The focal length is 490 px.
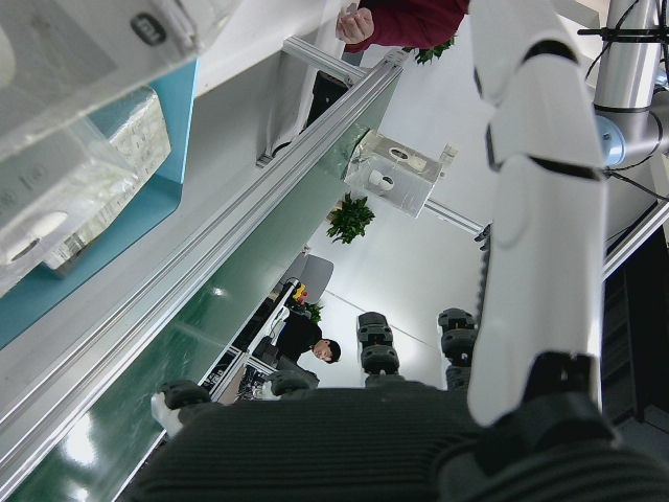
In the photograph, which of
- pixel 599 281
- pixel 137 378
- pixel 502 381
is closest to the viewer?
pixel 502 381

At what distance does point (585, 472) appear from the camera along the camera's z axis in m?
0.078

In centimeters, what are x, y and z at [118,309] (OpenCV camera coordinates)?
(-18.6, 4.7, 41.4)

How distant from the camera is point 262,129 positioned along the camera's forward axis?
1057 mm

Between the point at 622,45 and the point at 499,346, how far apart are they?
27.87 inches

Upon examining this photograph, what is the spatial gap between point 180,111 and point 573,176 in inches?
17.05

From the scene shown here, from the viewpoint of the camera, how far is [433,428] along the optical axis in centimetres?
10.2

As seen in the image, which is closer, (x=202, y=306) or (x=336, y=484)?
(x=336, y=484)

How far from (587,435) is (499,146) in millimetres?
97

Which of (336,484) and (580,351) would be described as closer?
(336,484)

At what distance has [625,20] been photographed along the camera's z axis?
0.649 meters

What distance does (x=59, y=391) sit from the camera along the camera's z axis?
0.356 metres

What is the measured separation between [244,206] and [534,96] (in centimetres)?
44.0

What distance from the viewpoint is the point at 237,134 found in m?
0.930

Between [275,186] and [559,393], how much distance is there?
0.536 metres

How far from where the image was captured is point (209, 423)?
101mm

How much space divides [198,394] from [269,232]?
41.8 cm

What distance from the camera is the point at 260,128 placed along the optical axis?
104.1 cm

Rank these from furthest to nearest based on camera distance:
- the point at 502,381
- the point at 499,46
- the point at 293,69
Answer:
the point at 293,69 > the point at 499,46 > the point at 502,381

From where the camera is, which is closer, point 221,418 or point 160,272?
point 221,418

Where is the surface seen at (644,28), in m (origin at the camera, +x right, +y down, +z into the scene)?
(0.407, -0.298, 0.635)

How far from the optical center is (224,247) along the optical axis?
0.508 m

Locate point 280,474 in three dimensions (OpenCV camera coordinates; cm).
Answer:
(-1.0, 4.0, 8.9)
